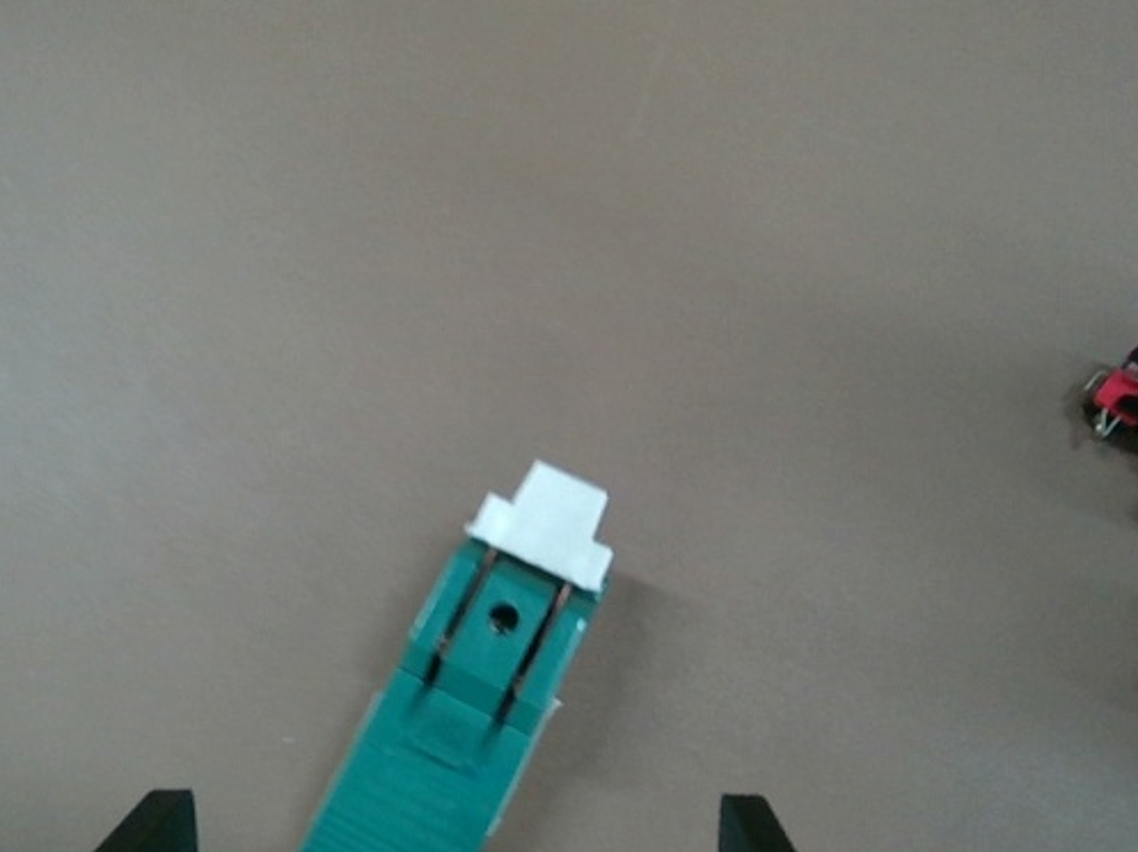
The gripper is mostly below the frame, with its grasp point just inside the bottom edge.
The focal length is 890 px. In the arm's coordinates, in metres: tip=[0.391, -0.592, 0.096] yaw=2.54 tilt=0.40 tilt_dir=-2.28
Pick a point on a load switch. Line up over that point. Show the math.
Load switch: pixel (463, 798)
Where the gripper would land: (464, 828)
Offset right in the image ≈ -0.001 m
Offset up in the image ≈ 0.008 m
Image right, in the arm's axes = (cos(yaw), sin(yaw)) = (cos(2.54), sin(2.54)) = (-0.824, 0.566)
Image up, in the arm's axes = (-sin(yaw), cos(yaw)) = (-0.566, -0.824)
Move = offset right * image right + offset up * image up = -0.001 * (-0.824, 0.566) + 0.008 * (-0.566, -0.824) = (-0.004, -0.007) m
New position = tip + move = (0.391, -0.592) + (-0.004, -0.007) = (0.387, -0.599) m
Length of the move = sqrt((-0.004)^2 + (-0.007)^2) = 0.008 m
Lined up before the move (within 0.02 m)? 0.008 < 0.02, so yes
